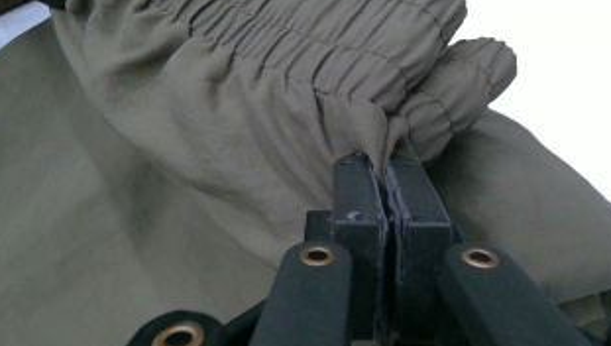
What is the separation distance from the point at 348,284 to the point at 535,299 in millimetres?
26

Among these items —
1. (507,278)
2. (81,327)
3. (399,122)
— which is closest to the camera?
(507,278)

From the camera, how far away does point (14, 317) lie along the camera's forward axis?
7.15 inches

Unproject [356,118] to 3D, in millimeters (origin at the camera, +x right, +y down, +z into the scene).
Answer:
(13, -14, 107)

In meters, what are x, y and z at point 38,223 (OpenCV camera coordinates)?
(-0.121, 0.023, 0.202)

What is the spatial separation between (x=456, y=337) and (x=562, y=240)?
53 millimetres

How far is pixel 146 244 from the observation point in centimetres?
18.7

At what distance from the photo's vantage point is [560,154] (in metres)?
0.18

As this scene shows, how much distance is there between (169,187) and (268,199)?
85 millimetres

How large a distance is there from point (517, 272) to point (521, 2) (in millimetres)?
241

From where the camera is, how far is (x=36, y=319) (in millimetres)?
180

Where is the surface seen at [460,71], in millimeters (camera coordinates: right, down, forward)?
(43, -28, 115)

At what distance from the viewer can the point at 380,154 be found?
0.10 meters

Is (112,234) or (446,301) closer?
(446,301)

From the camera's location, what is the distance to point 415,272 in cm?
7.5

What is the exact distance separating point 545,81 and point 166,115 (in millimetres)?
183

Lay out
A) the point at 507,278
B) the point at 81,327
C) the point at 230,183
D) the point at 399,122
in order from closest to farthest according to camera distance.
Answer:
the point at 507,278
the point at 399,122
the point at 230,183
the point at 81,327

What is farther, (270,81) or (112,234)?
(112,234)

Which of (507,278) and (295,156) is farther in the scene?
(295,156)

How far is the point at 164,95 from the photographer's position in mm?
154

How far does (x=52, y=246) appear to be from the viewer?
19.5cm

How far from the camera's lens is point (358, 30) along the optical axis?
0.398 ft

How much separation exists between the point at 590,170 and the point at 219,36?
0.16 meters
